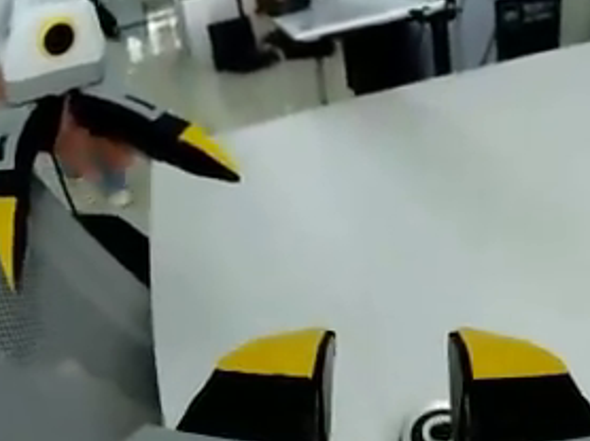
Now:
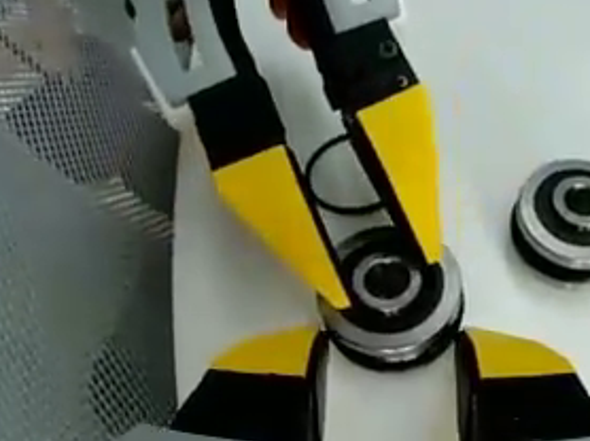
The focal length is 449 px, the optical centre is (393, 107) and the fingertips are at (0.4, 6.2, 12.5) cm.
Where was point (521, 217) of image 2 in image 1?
out of view
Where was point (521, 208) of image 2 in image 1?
out of view
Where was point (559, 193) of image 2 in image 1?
[426, 429]
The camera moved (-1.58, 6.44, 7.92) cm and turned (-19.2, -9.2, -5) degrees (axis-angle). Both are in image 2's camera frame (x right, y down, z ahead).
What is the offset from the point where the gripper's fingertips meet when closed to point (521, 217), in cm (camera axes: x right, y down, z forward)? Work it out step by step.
Match in image 1: out of view, so can't triangulate
Depth by eye ≈ 13.4 cm
Right of the camera ≈ 4.0 cm
Down from the camera ≈ 3.4 cm
Offset = (right, down, depth) - fingertips = (4.0, 3.4, 13.4) - (0.4, 6.2, 12.5) = (3.6, -2.8, 0.9) cm
Would the fingertips close on that exact spot? no
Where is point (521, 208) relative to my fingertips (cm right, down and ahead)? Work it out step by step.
Match in image 1: out of view, so can't triangulate
Depth by eye ≈ 13.6 cm
Right of the camera ≈ 4.0 cm
Down from the camera ≈ 3.2 cm
Offset = (right, down, depth) - fingertips = (4.0, 3.2, 13.6) - (0.4, 6.2, 12.5) = (3.6, -3.0, 1.1) cm
Would the fingertips close on that exact spot? no
